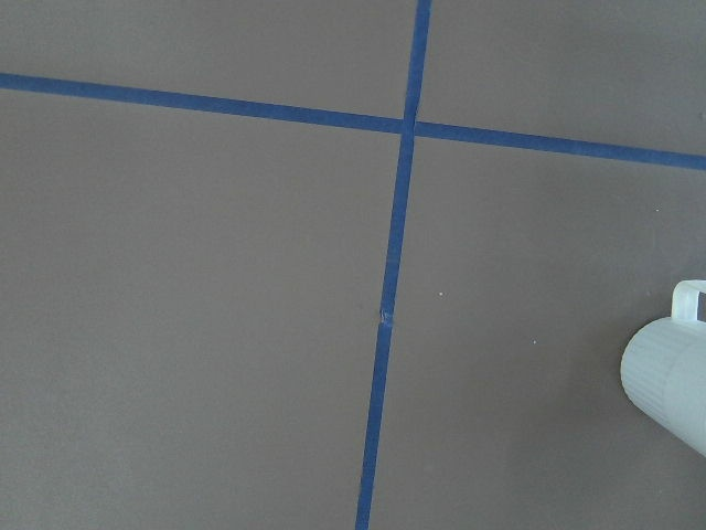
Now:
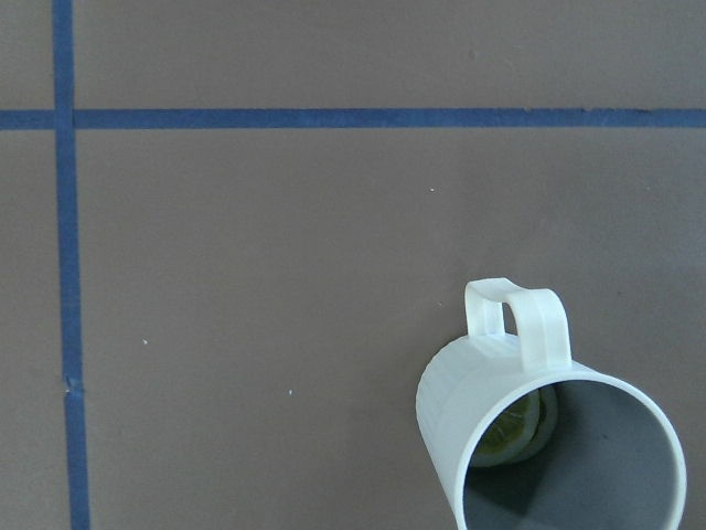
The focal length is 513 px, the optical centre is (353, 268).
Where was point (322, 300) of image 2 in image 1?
[567, 280]
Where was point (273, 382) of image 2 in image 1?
[523, 333]
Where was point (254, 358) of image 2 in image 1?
[513, 314]
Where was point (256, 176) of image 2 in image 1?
[536, 185]
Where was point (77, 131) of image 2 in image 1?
[416, 138]
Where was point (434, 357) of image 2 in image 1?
[640, 330]
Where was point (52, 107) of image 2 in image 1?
[401, 118]
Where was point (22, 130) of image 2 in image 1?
[378, 132]
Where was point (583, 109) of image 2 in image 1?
out of view
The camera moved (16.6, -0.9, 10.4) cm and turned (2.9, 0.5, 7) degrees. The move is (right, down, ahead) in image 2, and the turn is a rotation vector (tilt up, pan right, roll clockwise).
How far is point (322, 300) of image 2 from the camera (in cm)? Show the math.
Same point in image 1: (567, 280)
Lens distortion: small
With the camera's turn undone = (567, 280) rotated by (-2.9, -0.5, -7) degrees = (563, 280)
Disparity in x = 563 - 322 = 241 px
Pixels from centre = 563 - 353 = 210 px
Depth = (focal length · move right - pixels from centre · move ahead) / disparity = (513 · 16.6 - 210 · 10.4) / 241 = (8515.8 - 2184) / 241 = 6331.8 / 241 = 26.3 cm
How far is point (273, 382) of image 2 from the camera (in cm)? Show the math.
Same point in image 1: (523, 333)
Lens distortion: small
With the camera's turn undone = (523, 333) rotated by (-2.9, -0.5, -7) degrees = (527, 338)
Disparity in x = 527 - 273 = 254 px
Pixels from centre = 527 - 353 = 174 px
Depth = (focal length · move right - pixels from centre · move ahead) / disparity = (513 · 16.6 - 174 · 10.4) / 254 = (8515.8 - 1809.6) / 254 = 6706.2 / 254 = 26.4 cm
